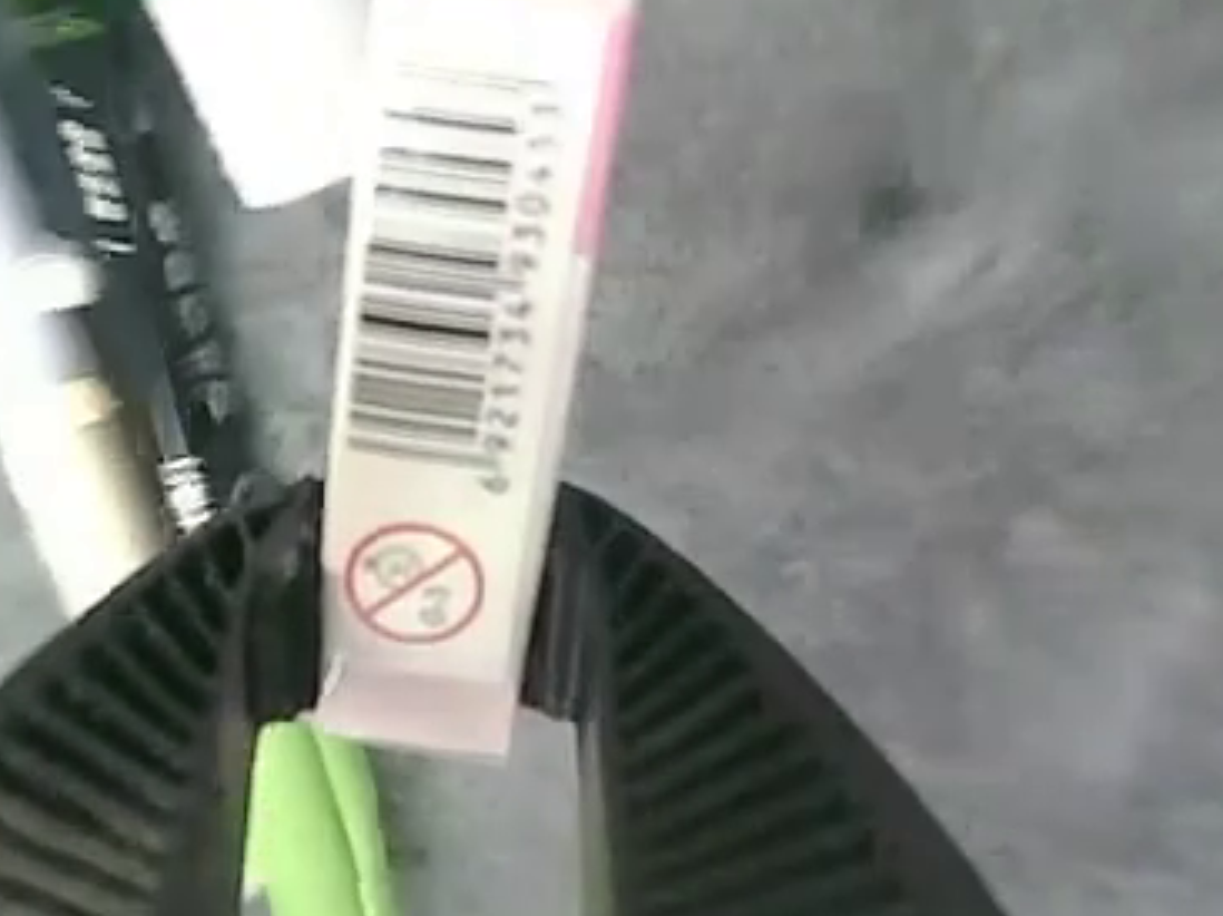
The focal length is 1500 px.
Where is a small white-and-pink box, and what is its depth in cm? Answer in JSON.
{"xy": [466, 329], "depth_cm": 10.5}
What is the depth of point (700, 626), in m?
0.111
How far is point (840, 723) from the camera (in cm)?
10.0
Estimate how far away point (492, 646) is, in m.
0.120
